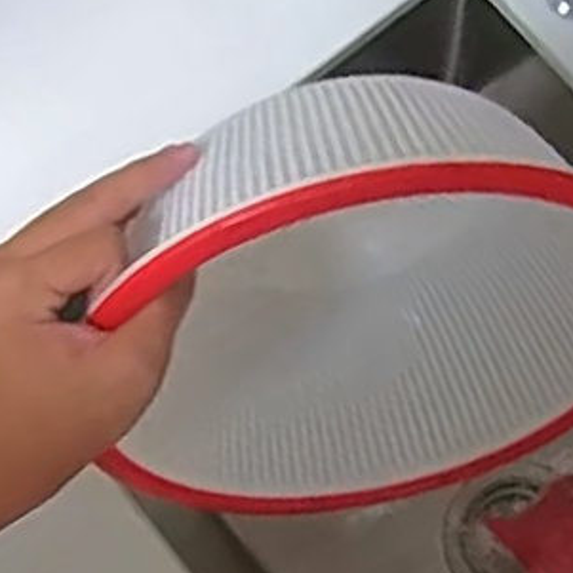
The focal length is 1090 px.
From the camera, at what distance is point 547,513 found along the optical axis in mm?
524

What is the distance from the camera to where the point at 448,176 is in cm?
37.9

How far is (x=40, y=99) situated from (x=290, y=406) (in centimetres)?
29.1

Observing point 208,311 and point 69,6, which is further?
point 69,6

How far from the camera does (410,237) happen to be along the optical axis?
557mm

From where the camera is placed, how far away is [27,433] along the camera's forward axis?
1.296ft

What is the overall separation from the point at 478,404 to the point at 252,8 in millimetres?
324

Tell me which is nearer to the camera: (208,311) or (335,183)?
(335,183)

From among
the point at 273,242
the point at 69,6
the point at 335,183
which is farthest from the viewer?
the point at 69,6

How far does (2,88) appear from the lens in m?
0.727

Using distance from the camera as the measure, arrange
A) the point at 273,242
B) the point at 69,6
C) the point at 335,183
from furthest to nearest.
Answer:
the point at 69,6
the point at 273,242
the point at 335,183

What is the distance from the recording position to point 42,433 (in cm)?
39.5

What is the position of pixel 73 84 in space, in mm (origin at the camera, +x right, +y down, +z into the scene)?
(-142, -134, 739)

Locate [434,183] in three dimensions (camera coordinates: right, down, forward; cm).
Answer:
(5.2, -3.6, 38.0)

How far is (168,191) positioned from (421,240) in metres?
0.167

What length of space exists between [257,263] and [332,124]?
143 mm

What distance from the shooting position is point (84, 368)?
0.394 meters

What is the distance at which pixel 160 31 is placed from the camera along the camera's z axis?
73.8 centimetres

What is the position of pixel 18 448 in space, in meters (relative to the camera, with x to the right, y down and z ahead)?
(-0.096, 0.058, 0.397)

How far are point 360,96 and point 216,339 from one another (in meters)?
0.186

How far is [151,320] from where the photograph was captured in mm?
402

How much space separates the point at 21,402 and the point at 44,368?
0.015 metres
